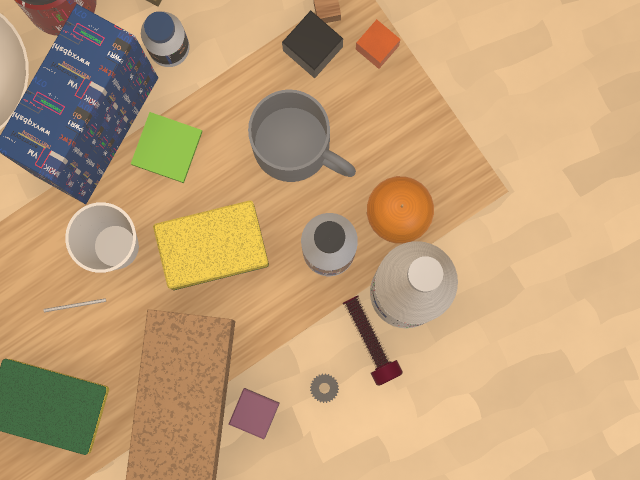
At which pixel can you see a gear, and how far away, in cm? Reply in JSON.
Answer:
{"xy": [331, 392], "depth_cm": 153.3}

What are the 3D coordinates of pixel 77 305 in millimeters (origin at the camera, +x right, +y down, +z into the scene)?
(-256, 69, 1546)

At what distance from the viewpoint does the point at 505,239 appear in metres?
1.555

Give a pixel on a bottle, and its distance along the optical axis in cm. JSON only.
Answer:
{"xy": [329, 244], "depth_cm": 139.6}

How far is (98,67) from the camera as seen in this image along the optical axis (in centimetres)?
136.8

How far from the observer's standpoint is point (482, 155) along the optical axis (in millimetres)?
1563

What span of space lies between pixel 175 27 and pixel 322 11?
16.2 cm

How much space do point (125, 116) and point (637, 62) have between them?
0.548m

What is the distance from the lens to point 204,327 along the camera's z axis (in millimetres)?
1482

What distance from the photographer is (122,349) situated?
1.545m

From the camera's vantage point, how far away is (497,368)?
154.3cm

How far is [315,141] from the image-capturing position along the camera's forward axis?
1560mm

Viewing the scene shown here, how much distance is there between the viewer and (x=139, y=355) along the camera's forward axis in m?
1.544

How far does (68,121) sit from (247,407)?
0.352 metres

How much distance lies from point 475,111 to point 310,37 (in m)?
0.195

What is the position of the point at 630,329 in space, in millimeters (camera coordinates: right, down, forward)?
(327, 94, 1547)
